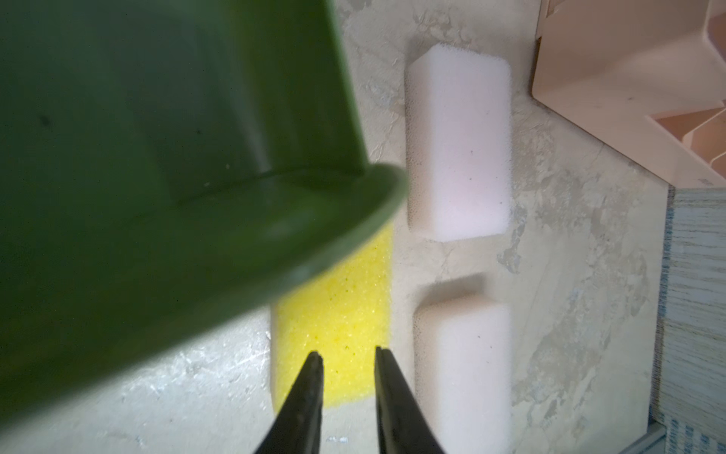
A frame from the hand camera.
The point at (298, 361) lies at roughly 130 millimeters from the camera.
The depth of the point at (515, 437) minus the depth of the point at (148, 55) comes out to 137 millimeters.
The point at (418, 33) has a depth from the camera of 170 millimeters.
Relative to the camera, the point at (348, 343) sits at a depth of 137 millimeters.
